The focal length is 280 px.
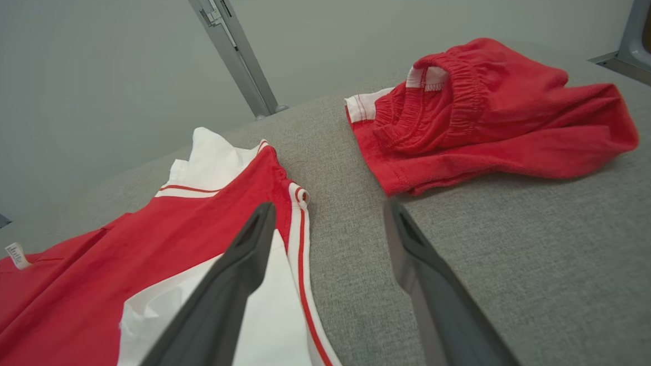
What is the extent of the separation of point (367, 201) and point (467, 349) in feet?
0.499

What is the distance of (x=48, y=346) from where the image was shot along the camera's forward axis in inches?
7.71

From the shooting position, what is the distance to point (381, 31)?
0.585m

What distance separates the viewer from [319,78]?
637mm

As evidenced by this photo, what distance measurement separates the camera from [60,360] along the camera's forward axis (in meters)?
0.185

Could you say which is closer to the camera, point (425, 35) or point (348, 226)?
point (348, 226)

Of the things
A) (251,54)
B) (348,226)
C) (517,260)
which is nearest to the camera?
(517,260)

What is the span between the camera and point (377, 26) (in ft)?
1.897

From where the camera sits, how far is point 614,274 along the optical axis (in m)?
0.135

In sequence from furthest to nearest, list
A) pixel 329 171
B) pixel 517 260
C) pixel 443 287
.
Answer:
pixel 329 171 → pixel 517 260 → pixel 443 287

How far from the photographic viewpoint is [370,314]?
155 millimetres

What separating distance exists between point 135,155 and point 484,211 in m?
0.803

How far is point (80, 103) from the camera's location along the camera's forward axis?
60.1cm

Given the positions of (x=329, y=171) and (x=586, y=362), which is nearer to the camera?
(x=586, y=362)

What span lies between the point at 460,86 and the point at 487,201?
8.0 cm

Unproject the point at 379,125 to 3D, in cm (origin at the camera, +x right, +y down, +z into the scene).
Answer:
(4.4, -4.7, 22.5)

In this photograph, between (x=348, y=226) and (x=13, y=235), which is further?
(x=13, y=235)

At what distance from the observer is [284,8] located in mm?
540

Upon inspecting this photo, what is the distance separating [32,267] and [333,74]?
599mm

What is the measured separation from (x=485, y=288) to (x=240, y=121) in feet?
2.123

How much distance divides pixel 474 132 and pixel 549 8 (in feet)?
2.146

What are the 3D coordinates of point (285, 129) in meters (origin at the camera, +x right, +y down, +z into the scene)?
(-0.048, -0.066, 0.334)

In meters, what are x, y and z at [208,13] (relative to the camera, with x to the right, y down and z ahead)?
(-0.231, -0.337, 0.535)
